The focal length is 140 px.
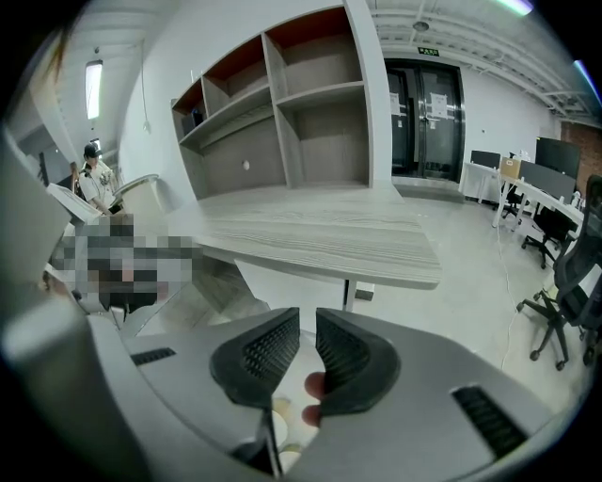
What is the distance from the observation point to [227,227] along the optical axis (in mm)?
264

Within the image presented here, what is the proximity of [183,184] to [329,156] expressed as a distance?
1156 mm

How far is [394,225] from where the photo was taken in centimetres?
18.0

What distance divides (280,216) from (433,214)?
2.244 metres

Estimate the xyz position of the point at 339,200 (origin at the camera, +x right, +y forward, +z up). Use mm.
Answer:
(77, 298, 88)

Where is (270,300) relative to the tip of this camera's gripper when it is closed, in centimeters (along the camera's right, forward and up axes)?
(-6.3, 17.7, -7.4)

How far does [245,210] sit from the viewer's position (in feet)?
1.107

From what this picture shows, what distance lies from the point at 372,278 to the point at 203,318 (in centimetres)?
115.6

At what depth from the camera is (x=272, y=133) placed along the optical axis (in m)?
0.477

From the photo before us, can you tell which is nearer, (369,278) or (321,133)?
(369,278)

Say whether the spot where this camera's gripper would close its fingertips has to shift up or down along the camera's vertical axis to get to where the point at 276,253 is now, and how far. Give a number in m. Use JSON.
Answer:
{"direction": "up", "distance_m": 0.037}

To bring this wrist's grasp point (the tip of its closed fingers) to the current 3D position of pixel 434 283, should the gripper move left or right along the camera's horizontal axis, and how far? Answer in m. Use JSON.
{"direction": "right", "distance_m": 0.121}

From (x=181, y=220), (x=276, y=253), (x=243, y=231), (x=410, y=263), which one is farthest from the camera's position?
(x=181, y=220)

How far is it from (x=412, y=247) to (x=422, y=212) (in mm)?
2181

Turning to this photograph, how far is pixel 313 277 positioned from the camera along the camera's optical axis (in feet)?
0.603

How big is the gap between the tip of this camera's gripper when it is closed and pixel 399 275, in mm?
95

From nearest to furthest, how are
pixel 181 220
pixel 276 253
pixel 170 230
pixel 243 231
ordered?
pixel 276 253 < pixel 243 231 < pixel 170 230 < pixel 181 220

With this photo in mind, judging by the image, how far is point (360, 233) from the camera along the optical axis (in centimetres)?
17.6

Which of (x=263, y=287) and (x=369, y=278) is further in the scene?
(x=263, y=287)

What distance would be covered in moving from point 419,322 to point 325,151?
980 millimetres

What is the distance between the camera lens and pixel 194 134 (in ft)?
1.528

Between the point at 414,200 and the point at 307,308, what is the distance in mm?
2691

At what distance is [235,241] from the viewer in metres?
0.209

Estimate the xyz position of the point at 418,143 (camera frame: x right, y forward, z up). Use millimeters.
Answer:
(2155, 1947, 1826)

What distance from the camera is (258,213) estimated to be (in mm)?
301

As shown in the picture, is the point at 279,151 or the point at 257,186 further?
the point at 257,186

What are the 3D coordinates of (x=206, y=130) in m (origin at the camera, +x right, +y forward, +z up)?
(-0.442, 0.479, 0.501)
